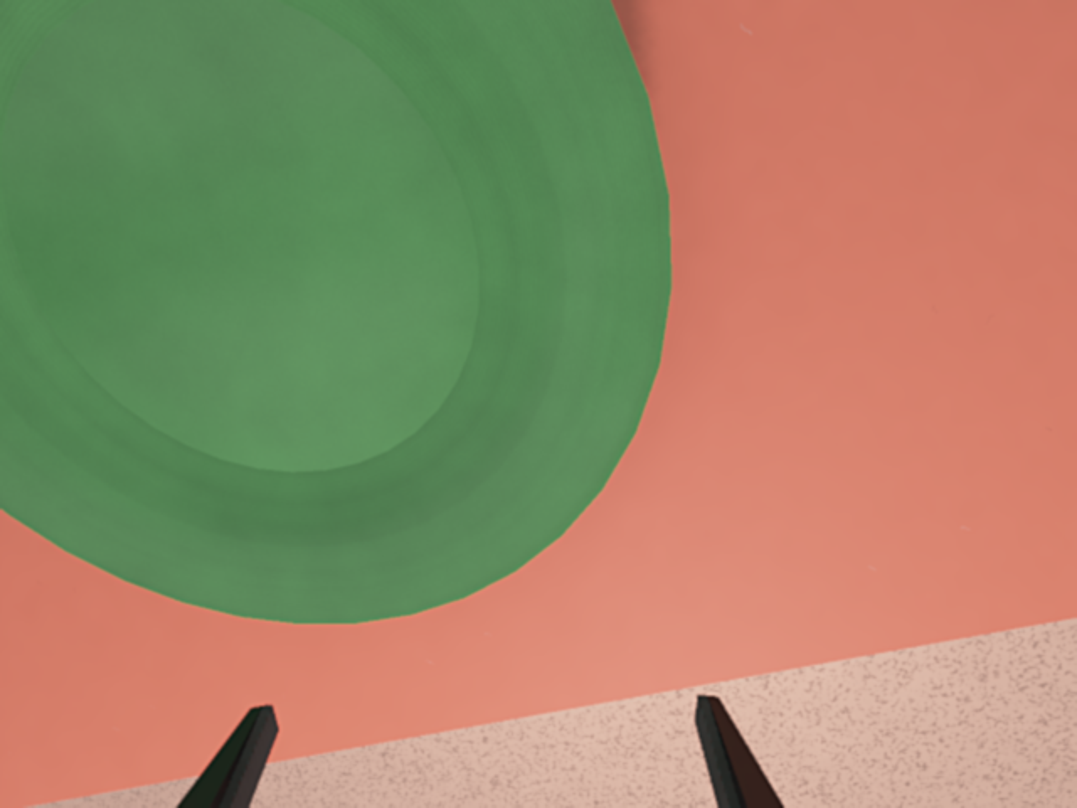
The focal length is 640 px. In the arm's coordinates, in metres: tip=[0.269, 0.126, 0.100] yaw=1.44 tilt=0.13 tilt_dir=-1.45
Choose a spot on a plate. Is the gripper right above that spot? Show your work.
Plate: pixel (322, 290)
Where the gripper would land: (534, 471)
Error right in the image ≈ -0.067 m
Error up in the image ≈ 0.054 m
Image right, in the arm's axes = (cos(yaw), sin(yaw)) = (cos(1.44), sin(1.44)) = (0.130, 0.991)
Image up, in the arm's axes = (-sin(yaw), cos(yaw)) = (-0.991, 0.130)
Move = error right × image right + error up × image up = -0.067 × (0.130, 0.991) + 0.054 × (-0.991, 0.130) = (-0.062, -0.059) m
Target = tip + move = (0.269, 0.126) + (-0.062, -0.059) = (0.207, 0.067) m
Distance to move = √((-0.062)² + (-0.059)²) = 0.086 m
Lined up (within 0.02 m)? 0.086 ≥ 0.02, so no
